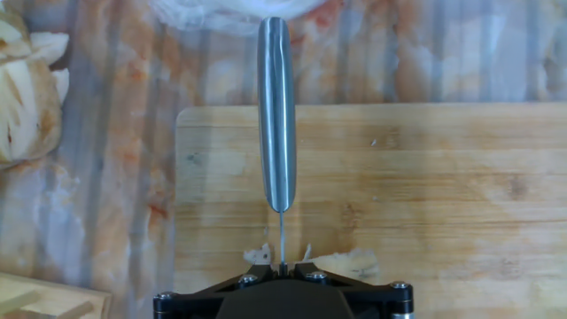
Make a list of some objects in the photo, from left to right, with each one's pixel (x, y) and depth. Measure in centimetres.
1. cut pale vegetable: [14, 39]; 30.2 cm
2. cut pale vegetable: [30, 112]; 30.8 cm
3. cut pale vegetable: [50, 47]; 33.4 cm
4. cut pale vegetable: [61, 77]; 33.0 cm
5. white vegetable piece: [262, 256]; 30.6 cm
6. wooden cutting board: [465, 205]; 31.0 cm
7. clear plastic bag: [496, 50]; 34.0 cm

